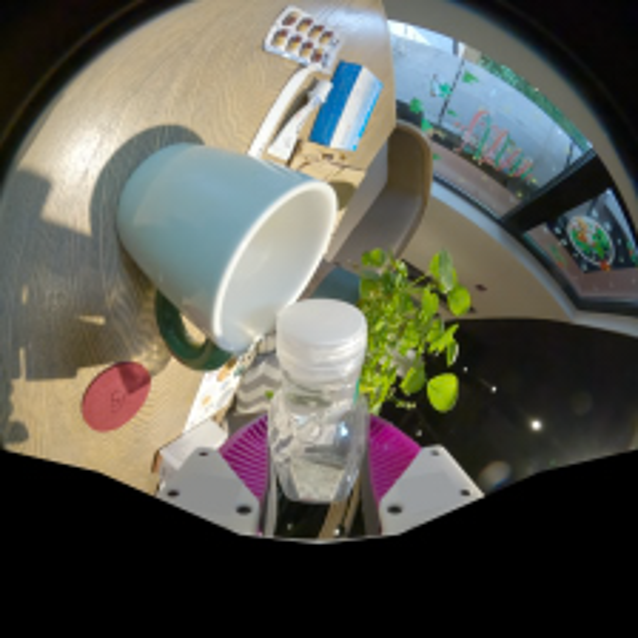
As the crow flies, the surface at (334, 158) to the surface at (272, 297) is 0.201 metres.
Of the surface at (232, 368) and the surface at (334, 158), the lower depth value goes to the surface at (334, 158).
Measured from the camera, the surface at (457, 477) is 0.071 metres away.
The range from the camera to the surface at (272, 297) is 0.144 metres.
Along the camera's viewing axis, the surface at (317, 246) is 0.140 metres out.
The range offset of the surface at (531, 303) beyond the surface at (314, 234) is 1.503 metres.
